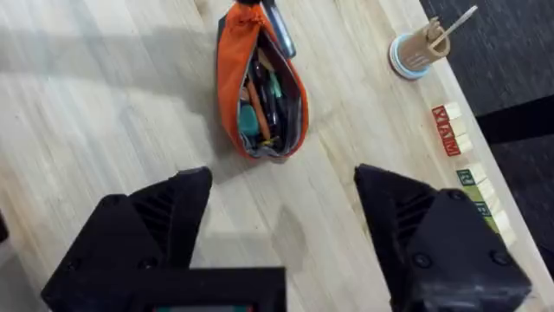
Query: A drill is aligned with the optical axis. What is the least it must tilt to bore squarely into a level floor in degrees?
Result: 18
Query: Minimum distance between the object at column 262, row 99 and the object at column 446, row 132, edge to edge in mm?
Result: 289
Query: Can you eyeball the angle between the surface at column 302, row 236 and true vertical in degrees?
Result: 90
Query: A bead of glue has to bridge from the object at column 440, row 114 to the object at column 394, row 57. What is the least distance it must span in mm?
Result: 60
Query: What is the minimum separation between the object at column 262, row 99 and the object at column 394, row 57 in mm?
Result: 218
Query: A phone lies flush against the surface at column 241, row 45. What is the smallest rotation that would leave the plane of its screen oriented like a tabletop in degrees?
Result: 55
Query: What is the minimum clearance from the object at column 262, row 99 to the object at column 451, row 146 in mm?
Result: 297
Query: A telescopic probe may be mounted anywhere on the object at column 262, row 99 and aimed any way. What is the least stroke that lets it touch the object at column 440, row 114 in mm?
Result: 284
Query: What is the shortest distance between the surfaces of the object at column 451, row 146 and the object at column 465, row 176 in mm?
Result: 26
